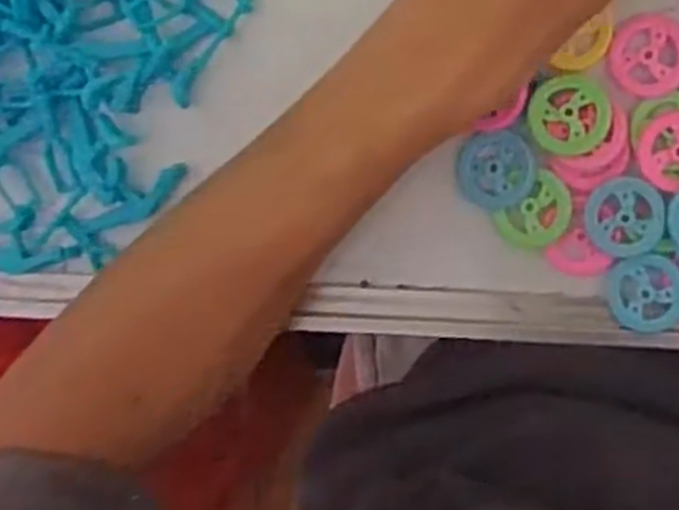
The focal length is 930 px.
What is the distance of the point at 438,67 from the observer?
0.967 ft

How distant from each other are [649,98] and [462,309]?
134 millimetres

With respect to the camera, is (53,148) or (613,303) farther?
(53,148)

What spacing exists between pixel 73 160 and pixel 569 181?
0.623 feet

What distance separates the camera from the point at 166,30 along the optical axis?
36.1 centimetres

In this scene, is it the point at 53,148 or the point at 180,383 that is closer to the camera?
the point at 180,383

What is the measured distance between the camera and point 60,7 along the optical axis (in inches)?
14.07

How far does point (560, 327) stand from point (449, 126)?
15.3 cm

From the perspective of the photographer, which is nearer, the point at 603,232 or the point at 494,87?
the point at 494,87

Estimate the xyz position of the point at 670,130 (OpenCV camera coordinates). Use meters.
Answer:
(0.119, -0.045, 0.319)

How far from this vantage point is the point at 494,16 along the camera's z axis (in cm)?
28.5

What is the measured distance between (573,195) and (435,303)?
97 mm

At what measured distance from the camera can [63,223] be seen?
383 mm

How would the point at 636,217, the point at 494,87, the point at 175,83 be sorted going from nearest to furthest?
the point at 494,87
the point at 636,217
the point at 175,83

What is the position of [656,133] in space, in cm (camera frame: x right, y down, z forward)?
(11.5, -4.4, 32.1)

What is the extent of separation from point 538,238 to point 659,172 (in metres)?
0.050

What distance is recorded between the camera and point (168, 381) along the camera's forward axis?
0.325 metres

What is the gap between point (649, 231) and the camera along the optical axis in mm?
325

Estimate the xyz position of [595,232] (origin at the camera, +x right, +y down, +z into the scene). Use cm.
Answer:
(9.4, -0.8, 33.2)

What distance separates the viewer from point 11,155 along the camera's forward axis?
0.380m

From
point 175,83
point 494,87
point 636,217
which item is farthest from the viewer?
point 175,83

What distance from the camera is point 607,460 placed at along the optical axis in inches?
17.55
